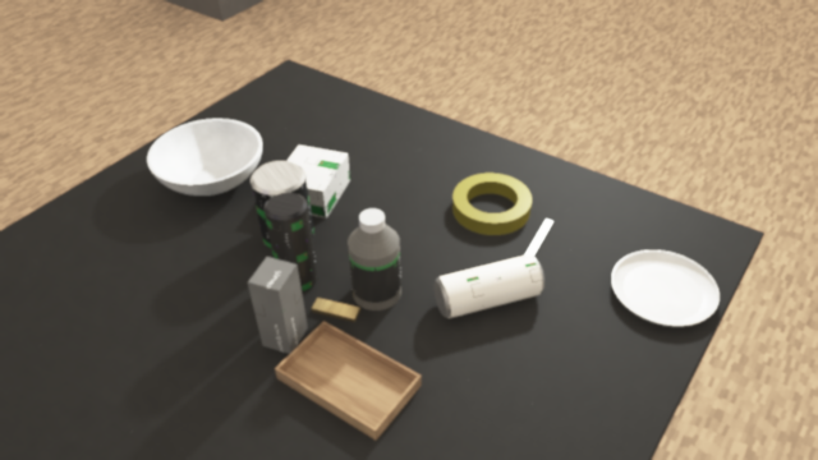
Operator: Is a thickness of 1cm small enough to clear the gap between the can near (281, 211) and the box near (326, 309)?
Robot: yes
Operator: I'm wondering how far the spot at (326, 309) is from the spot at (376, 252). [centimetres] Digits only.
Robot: 11
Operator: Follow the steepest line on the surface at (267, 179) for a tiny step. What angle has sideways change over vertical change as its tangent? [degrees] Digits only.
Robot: 90
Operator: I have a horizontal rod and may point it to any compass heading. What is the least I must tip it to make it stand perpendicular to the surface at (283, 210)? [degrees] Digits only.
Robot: 88
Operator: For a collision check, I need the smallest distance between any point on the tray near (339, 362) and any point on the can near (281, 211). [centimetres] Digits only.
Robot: 7
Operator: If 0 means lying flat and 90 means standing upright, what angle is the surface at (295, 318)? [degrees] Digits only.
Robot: 90
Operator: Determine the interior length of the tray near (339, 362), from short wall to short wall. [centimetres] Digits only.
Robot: 14
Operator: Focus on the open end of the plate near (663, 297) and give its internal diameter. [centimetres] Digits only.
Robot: 13
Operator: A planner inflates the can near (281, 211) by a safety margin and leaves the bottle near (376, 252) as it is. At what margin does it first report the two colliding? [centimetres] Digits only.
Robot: 5
